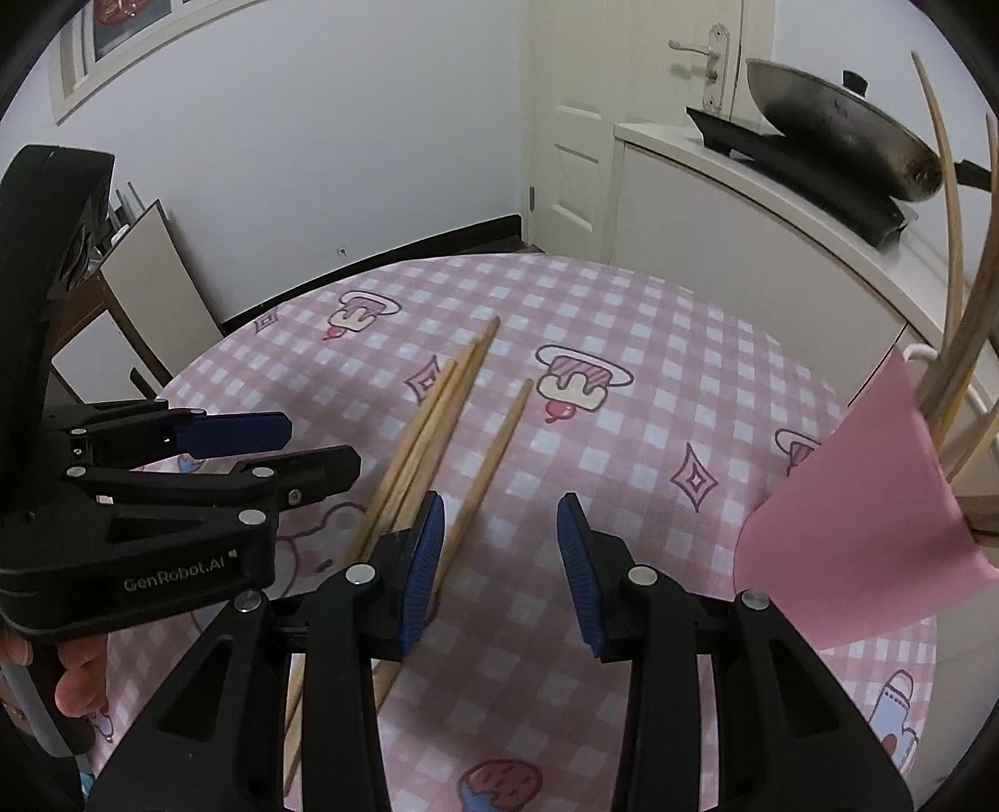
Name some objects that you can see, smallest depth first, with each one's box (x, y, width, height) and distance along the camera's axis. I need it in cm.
- wooden chopstick: [373, 379, 161, 331], 11.5 cm
- white cabinet: [604, 146, 301, 256], 37.9 cm

